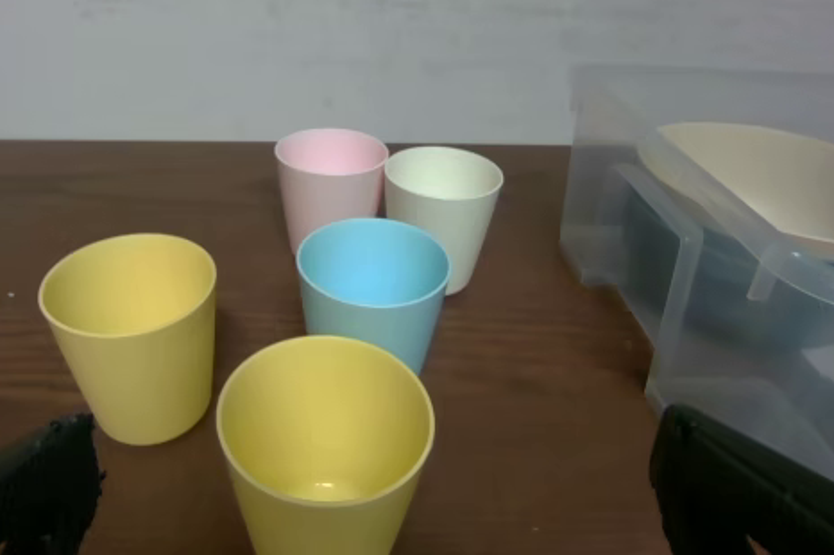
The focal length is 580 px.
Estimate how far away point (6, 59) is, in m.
0.539
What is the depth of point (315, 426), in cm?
25.3
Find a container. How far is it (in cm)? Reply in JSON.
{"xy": [791, 339], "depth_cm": 23.7}
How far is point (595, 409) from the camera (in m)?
0.322
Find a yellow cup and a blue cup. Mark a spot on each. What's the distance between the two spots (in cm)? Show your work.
Yellow cup: at (127, 296), depth ≈ 29.3 cm
Blue cup: at (373, 265), depth ≈ 32.2 cm
Offset in the image plane ≈ 12.5 cm
Depth offset = 32.2 − 29.3 = 2.9 cm
Distance = √(offset in the image plane² + depth offset²) = √(12.5² + 2.9²) = 12.8 cm
